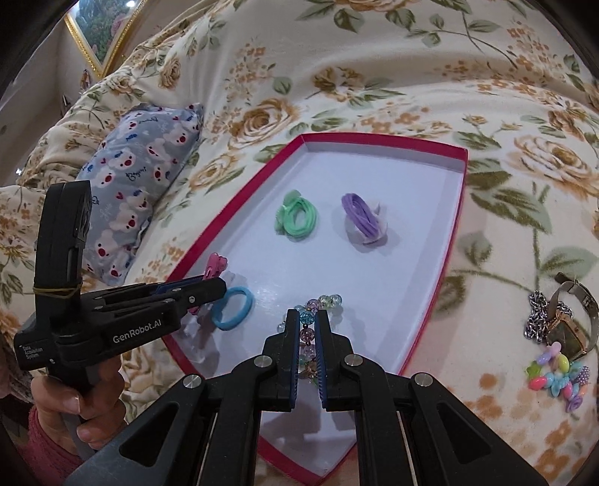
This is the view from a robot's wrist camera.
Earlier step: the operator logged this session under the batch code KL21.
1. Please report the distance between the lens and the pink hair clip near <215, 265>. A rough figure will do.
About 19 centimetres.
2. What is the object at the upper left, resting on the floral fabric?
A patterned pillow
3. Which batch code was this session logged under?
The session was logged under batch code KL21.
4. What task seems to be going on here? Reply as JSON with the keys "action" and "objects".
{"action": "picking up or placing with hand-held grippers", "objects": "small hair accessories"}
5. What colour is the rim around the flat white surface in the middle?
The rim is dark pink.
